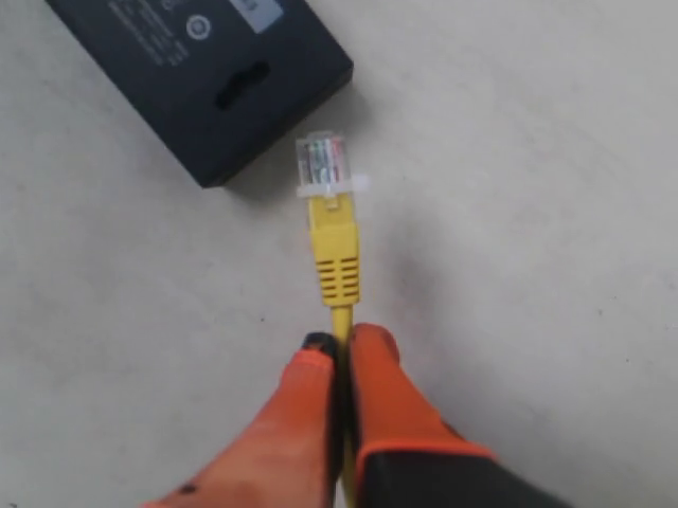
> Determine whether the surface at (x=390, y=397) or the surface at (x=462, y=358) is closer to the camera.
It's the surface at (x=390, y=397).
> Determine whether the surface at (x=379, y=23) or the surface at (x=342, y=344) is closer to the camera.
It's the surface at (x=342, y=344).
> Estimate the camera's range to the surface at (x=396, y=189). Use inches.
Maybe 6.5 inches.
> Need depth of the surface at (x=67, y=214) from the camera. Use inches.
The camera is 6.4 inches from the surface at (x=67, y=214).
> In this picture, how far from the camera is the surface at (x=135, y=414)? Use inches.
6.7 inches from the camera.
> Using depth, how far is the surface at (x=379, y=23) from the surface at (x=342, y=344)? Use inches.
It's about 4.0 inches.
